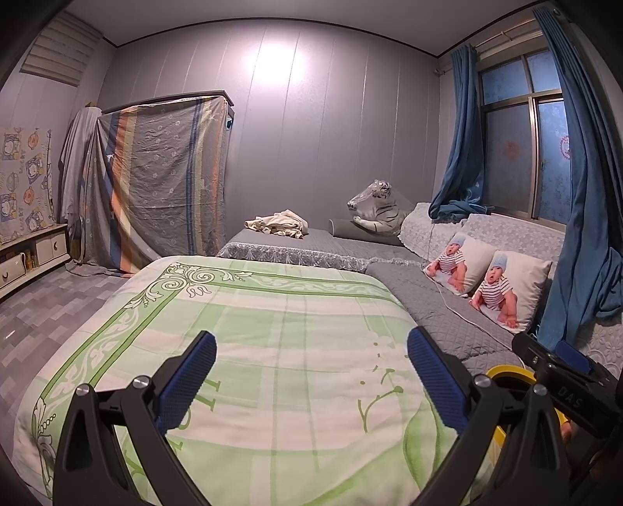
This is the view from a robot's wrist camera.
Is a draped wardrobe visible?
yes

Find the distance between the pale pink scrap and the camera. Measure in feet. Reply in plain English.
I can't see the pale pink scrap here.

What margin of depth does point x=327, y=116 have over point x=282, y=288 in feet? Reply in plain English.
Depth difference is 4.9 ft.

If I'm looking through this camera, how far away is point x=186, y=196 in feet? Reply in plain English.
Around 5.7 ft.

